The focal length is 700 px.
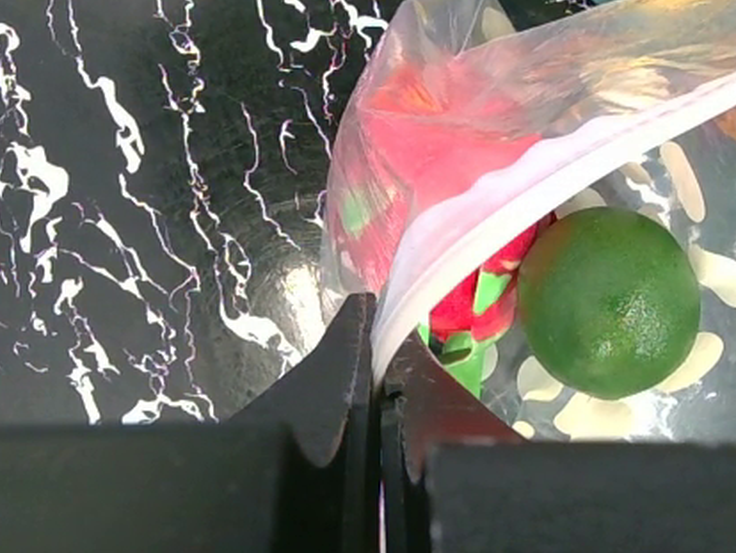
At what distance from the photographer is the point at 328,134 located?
1.158 feet

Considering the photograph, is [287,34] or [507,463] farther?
[287,34]

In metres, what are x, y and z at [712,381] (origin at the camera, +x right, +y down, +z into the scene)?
(0.173, 0.052, 0.346)

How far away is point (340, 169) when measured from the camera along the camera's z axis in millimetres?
331

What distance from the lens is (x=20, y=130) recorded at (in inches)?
14.57

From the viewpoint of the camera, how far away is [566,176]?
0.106 meters

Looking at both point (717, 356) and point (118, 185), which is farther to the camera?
point (118, 185)

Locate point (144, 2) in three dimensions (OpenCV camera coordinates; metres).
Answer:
(-0.117, -0.143, 0.355)

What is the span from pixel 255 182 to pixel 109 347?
0.120 metres

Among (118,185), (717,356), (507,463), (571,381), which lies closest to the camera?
(507,463)

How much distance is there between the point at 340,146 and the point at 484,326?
11.5 centimetres

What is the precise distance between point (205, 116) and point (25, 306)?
0.471 ft

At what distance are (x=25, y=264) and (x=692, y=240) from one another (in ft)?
1.143

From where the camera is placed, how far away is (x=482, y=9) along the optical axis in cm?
33.3

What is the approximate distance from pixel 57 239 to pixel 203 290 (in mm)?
85

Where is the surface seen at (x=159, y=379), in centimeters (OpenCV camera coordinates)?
(-11.1, 5.4, 37.8)

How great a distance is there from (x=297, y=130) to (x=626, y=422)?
0.729ft

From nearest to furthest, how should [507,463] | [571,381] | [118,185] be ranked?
[507,463]
[571,381]
[118,185]

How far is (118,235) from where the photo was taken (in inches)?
14.61

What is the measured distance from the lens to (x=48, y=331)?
38.2 centimetres

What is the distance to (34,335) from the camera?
1.256 ft

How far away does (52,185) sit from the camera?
1.219 ft

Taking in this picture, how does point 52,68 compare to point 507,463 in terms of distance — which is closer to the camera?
point 507,463
